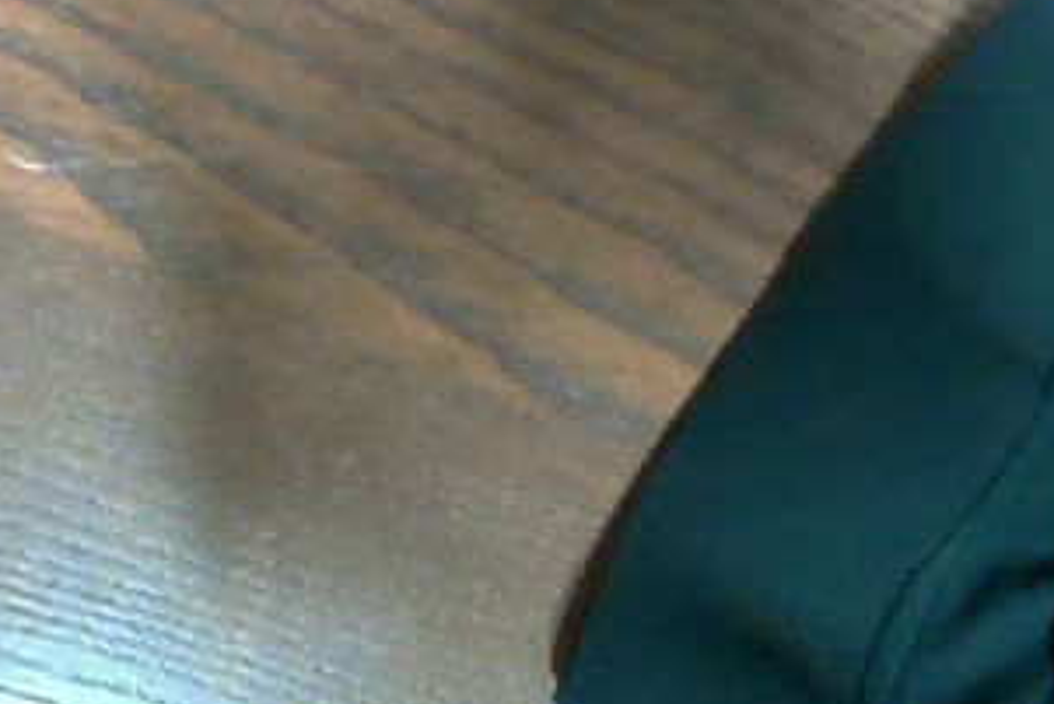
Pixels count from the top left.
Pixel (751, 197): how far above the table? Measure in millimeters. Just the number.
0
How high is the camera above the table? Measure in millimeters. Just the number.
213
